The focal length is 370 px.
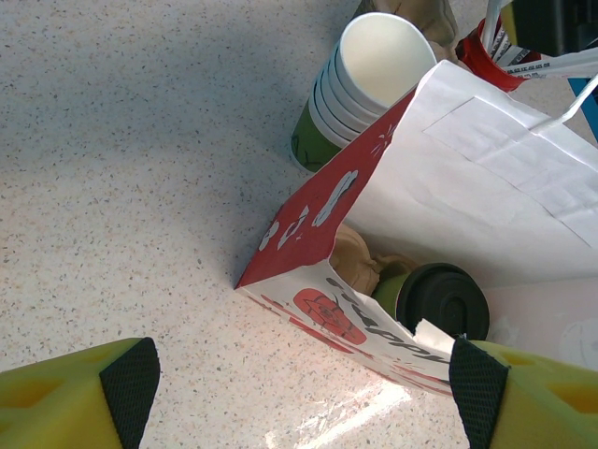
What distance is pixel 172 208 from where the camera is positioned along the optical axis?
0.369m

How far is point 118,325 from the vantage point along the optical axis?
12.91 inches

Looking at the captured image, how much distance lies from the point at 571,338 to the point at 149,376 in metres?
0.287

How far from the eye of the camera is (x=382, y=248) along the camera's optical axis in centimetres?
38.7

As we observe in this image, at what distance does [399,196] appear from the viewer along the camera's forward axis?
0.957ft

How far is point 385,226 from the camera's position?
1.139 feet

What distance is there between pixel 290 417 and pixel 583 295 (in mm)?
274

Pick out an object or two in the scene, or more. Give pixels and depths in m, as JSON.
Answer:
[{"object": "brown pulp insert", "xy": [360, 262], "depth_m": 0.371}, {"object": "lid", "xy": [439, 299], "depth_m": 0.299}]

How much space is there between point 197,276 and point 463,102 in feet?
0.922

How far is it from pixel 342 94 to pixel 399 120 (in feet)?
0.467

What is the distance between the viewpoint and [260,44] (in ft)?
1.481

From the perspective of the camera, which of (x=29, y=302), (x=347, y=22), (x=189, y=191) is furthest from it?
(x=347, y=22)

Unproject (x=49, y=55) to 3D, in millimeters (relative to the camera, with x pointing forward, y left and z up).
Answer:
(364, 252, 170)

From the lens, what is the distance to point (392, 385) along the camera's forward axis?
401 mm

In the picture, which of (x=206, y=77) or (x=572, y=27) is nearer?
(x=572, y=27)

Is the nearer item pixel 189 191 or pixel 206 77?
pixel 189 191

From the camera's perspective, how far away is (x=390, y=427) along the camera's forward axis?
1.276ft

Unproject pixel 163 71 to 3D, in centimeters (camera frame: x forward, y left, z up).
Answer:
(40.1, 15.1, 16.9)
